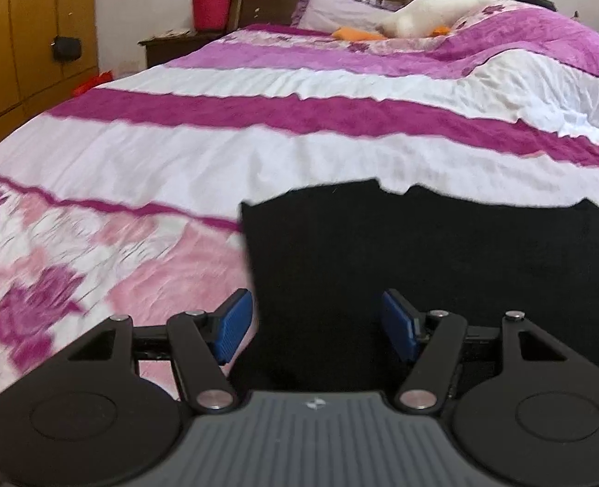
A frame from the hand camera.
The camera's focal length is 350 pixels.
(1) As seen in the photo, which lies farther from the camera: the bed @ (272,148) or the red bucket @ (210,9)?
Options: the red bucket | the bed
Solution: the red bucket
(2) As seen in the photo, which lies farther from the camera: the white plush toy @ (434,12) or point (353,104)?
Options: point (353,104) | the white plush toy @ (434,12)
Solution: the white plush toy @ (434,12)
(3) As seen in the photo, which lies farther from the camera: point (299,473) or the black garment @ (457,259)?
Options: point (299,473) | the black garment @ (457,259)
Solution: the black garment @ (457,259)
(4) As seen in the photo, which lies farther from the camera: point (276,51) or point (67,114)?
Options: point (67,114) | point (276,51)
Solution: point (276,51)
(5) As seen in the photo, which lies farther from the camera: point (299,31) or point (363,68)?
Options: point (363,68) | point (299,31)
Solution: point (299,31)
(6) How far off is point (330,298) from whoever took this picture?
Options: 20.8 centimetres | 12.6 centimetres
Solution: 20.8 centimetres
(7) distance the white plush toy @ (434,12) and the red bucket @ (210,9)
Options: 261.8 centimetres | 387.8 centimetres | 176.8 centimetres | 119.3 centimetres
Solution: 119.3 centimetres
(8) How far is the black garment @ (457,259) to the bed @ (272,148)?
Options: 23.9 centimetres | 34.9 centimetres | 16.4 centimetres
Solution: 23.9 centimetres
